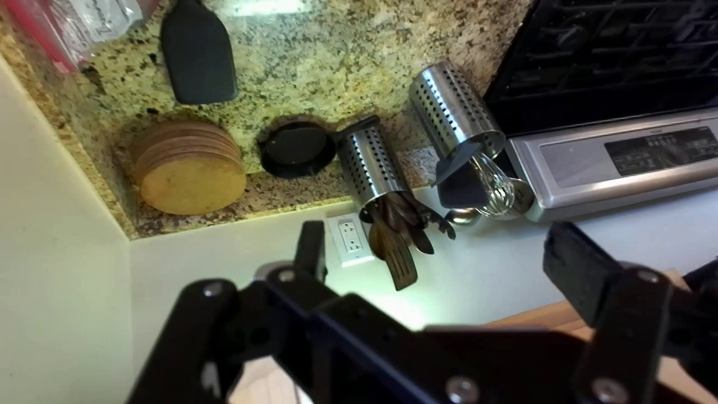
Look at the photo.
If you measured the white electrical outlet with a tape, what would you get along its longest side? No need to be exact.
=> 0.11 meters.
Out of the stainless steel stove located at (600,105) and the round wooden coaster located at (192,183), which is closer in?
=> The round wooden coaster.
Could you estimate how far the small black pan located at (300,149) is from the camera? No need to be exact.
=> 0.85 meters.
